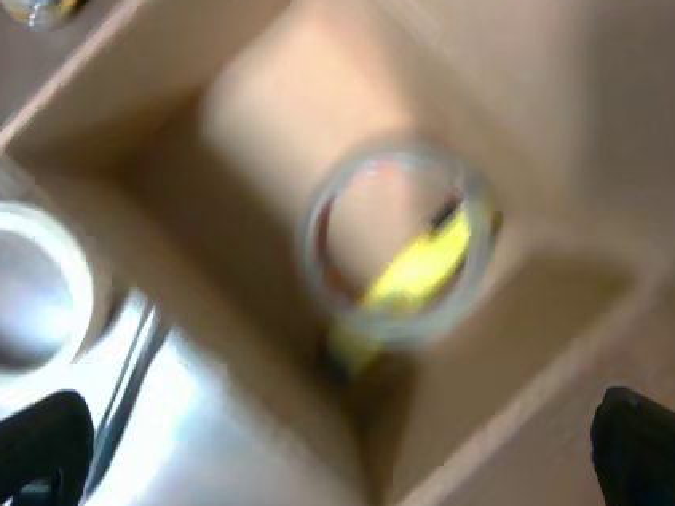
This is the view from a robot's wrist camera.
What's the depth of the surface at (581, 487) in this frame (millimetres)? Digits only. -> 284
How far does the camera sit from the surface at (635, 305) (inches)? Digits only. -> 7.0
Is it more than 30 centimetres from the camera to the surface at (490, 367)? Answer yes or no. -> no
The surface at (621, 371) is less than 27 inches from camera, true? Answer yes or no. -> yes
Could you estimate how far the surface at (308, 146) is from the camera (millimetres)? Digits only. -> 260
